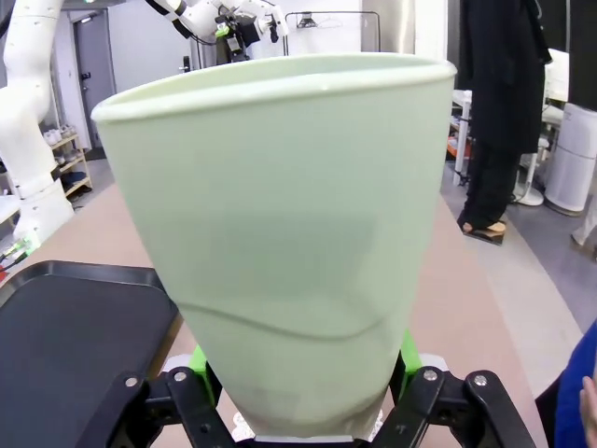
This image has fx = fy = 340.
From the lens, the spot at pixel (587, 203) is about 88 in away.
Between the tray @ (76, 327) and the spot at pixel (578, 215), the greater distance from the camera belongs to the spot at pixel (578, 215).
The spot at pixel (127, 77) is at a depth of 137 in.
The camera sees the spot at pixel (62, 310) at a depth of 11 in.
The spot at pixel (29, 118) has a depth from the camera of 18 in.
The camera sees the spot at pixel (76, 217) at a depth of 19 in.
